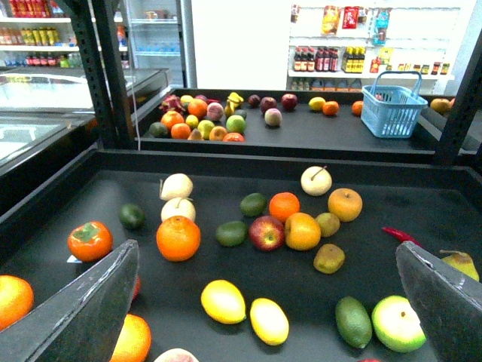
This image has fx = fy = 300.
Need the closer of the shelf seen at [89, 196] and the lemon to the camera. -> The lemon.
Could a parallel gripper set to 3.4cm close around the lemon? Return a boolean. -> False
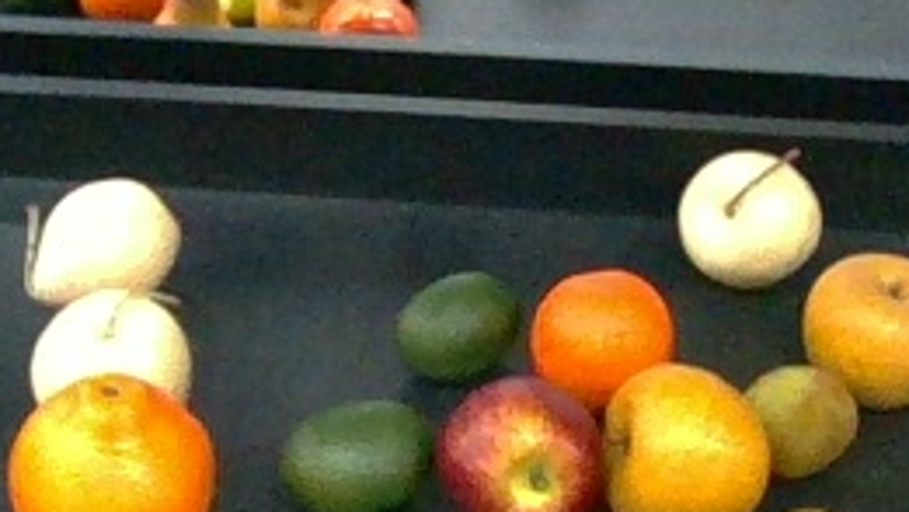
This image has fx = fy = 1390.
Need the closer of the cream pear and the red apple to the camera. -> The red apple.
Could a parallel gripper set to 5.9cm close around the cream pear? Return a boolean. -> False
